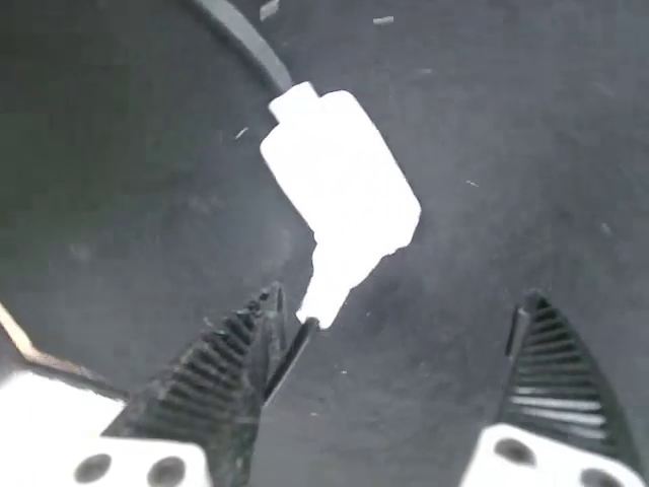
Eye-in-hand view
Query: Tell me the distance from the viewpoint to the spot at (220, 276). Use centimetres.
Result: 18.2 centimetres.
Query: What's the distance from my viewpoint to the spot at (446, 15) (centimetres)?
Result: 13.2 centimetres.
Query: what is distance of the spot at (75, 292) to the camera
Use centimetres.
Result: 19.0 centimetres.
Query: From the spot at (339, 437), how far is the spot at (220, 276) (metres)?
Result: 0.105 metres.
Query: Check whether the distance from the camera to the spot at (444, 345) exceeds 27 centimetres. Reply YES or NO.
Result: NO.
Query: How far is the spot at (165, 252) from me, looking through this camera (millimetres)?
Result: 178 millimetres.
